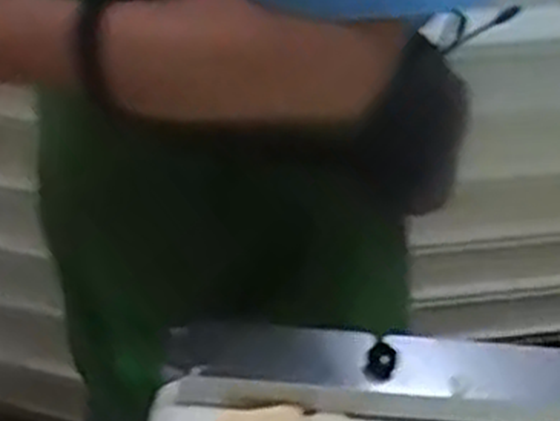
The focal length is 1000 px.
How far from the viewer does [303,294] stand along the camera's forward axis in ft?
2.785

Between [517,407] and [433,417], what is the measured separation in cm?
6.4

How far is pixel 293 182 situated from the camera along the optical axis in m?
0.801

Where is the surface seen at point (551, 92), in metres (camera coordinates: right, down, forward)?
(0.461, -0.200, 1.661)

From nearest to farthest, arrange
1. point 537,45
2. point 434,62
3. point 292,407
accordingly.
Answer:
point 292,407 → point 434,62 → point 537,45

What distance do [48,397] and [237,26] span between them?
1.487 meters

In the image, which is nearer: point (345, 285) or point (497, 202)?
point (345, 285)

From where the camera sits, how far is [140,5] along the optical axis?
0.629 metres

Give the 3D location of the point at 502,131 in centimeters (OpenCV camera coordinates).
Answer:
(38.1, -13.6, 168.7)

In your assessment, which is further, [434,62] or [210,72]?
[434,62]

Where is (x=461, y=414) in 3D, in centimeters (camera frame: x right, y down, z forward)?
(12.8, 14.4, 70.0)

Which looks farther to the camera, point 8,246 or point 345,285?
point 8,246

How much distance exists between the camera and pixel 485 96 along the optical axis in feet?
5.379

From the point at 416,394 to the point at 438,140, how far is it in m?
0.247

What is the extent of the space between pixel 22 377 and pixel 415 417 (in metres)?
1.378

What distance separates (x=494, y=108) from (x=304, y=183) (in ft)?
3.084

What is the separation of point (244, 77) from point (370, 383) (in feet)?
0.757

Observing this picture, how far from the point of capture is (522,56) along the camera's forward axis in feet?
5.298

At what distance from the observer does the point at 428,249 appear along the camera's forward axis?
5.828 ft

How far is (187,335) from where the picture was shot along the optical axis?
747 mm

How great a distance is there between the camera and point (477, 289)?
1851 millimetres

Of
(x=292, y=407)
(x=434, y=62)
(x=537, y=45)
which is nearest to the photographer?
(x=292, y=407)

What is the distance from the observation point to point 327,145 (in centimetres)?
76.6
